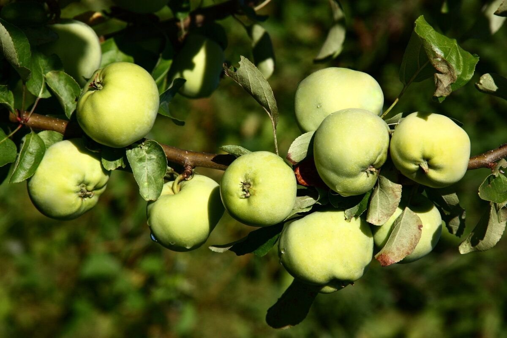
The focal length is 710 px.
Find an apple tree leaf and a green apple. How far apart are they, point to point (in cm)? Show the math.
Apple tree leaf: at (256, 89), depth ≈ 55.9 cm
Green apple: at (326, 249), depth ≈ 53.6 cm
Gap in the image plane ≈ 13.4 cm
Depth gap = 55.9 − 53.6 = 2.3 cm
Straight-line distance = √(gap in the image plane² + depth gap²) = √(13.4² + 2.3²) = 13.6 cm
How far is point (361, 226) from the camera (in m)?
0.545
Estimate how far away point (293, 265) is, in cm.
54.5
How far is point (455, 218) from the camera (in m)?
0.575
